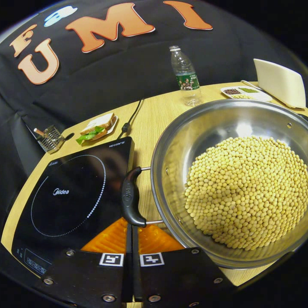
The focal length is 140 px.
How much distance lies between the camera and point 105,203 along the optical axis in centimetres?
15.7

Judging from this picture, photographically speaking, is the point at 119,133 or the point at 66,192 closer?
the point at 66,192

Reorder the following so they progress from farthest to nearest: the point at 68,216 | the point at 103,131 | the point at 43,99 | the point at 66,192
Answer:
the point at 43,99
the point at 103,131
the point at 66,192
the point at 68,216

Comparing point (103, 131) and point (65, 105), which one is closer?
point (103, 131)

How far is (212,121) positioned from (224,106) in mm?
44

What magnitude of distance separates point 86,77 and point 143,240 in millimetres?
722

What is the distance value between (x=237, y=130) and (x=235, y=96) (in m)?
0.213

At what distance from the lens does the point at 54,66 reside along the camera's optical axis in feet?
1.323

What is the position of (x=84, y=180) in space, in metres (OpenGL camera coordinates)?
(-0.113, -0.049, -0.199)

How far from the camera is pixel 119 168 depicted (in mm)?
202

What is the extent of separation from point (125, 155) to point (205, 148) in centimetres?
13.9

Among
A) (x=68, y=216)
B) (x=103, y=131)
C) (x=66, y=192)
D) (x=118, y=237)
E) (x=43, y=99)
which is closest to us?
(x=118, y=237)

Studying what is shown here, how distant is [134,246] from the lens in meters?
0.080

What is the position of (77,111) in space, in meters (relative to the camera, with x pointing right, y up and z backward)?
(-0.414, 0.276, -0.644)

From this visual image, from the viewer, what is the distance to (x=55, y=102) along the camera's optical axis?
566 millimetres

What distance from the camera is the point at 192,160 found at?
0.216 meters

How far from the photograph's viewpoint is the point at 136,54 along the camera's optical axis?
0.453 meters

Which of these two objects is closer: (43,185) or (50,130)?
(43,185)

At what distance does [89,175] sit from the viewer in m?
0.205

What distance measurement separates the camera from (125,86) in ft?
1.872

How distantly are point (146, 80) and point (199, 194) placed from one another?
0.596 meters

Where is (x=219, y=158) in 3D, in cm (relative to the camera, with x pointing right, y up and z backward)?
(10.6, -0.7, -20.3)

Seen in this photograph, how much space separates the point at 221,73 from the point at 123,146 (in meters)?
0.646
